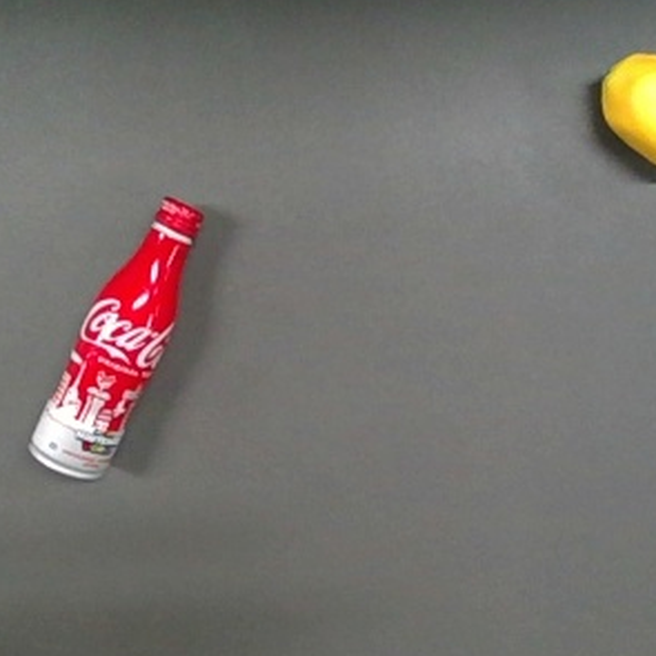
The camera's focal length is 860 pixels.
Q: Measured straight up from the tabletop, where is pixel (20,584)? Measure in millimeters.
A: 0 millimeters
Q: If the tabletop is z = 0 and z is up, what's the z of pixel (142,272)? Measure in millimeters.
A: 44 millimeters
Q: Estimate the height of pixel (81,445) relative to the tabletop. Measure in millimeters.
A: 39 millimeters
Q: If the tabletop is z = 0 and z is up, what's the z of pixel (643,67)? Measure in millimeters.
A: 30 millimeters
